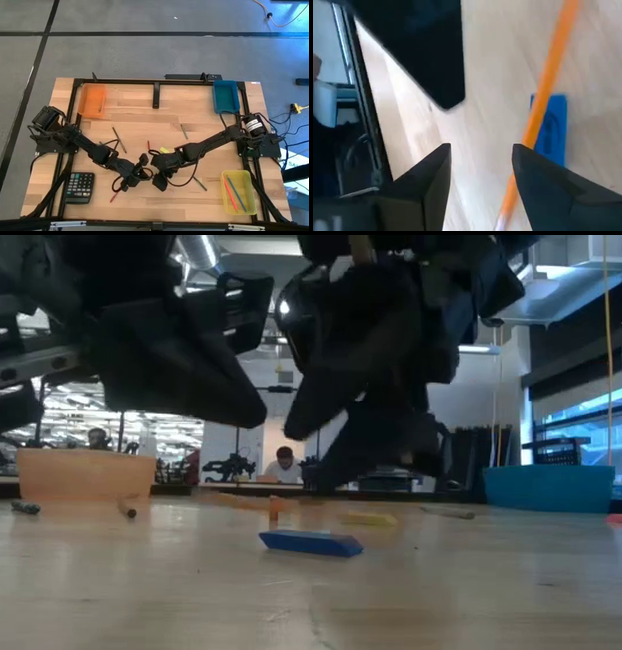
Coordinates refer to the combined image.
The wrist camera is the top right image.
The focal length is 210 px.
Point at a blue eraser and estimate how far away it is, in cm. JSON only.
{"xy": [555, 131], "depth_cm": 12.5}
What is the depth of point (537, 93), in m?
0.13
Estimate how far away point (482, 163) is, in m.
0.17
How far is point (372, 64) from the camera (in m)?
0.28
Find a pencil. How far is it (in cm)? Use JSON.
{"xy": [548, 75], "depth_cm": 12.8}
